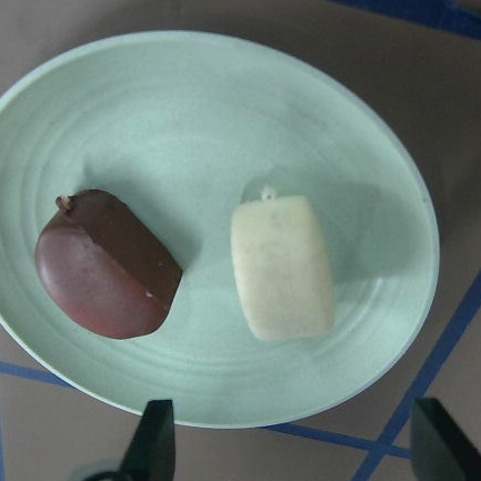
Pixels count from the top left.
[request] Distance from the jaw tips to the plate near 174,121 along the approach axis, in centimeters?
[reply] Approx. 5.4 centimeters
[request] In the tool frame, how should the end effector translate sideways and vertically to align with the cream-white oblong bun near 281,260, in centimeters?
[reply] Left by 0.1 centimeters and up by 4.5 centimeters
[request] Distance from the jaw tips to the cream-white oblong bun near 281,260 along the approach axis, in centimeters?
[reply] Approx. 3.9 centimeters
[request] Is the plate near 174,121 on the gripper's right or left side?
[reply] Left
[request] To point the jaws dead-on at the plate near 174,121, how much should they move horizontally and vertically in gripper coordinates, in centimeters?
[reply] Left by 4.2 centimeters and up by 9.8 centimeters
